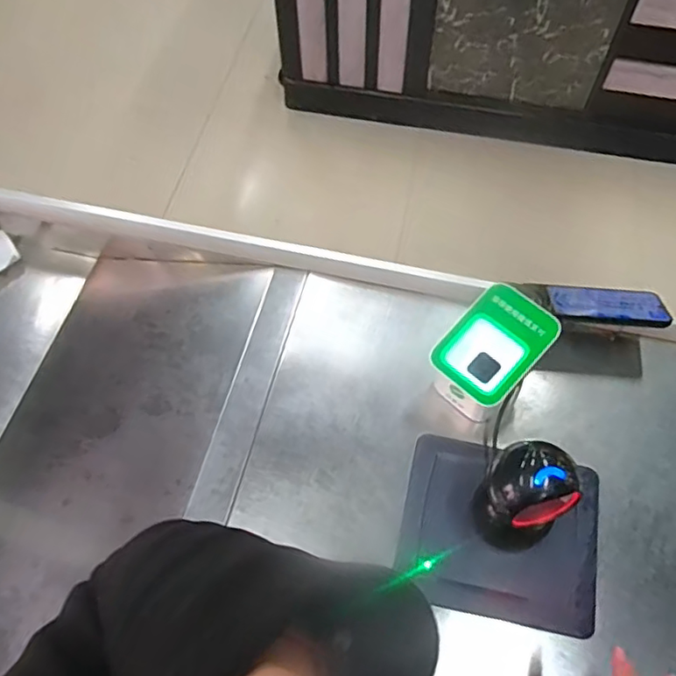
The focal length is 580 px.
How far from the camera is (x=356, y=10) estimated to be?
202.4cm

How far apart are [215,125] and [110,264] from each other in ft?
4.948

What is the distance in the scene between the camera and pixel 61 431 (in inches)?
31.87

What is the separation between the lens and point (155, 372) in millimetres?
819

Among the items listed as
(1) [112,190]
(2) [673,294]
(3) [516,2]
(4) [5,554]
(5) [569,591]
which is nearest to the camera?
(5) [569,591]

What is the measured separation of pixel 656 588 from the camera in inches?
24.71

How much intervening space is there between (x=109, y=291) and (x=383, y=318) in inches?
17.82

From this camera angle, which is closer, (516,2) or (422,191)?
(516,2)

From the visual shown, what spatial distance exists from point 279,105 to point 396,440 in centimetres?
199.8

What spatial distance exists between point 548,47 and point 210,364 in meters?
1.771

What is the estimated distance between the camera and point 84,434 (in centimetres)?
79.3

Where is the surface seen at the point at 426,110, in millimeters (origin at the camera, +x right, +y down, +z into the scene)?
(345, -876, 2288)

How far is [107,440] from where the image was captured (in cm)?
78.3

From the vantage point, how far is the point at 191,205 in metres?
2.160

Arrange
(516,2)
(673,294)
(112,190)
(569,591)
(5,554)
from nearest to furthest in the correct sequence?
1. (569,591)
2. (5,554)
3. (516,2)
4. (112,190)
5. (673,294)

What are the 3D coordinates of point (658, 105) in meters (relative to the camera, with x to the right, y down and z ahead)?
(1.146, -0.826, 2.052)

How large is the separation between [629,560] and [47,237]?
1006 mm

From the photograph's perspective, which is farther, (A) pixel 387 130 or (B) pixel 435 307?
(A) pixel 387 130

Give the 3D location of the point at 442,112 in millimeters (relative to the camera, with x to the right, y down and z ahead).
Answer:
(408, -867, 2278)

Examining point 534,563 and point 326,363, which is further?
point 326,363

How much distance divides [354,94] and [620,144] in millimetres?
1042

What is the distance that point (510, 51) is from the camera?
2010mm

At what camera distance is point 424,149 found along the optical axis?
2290mm
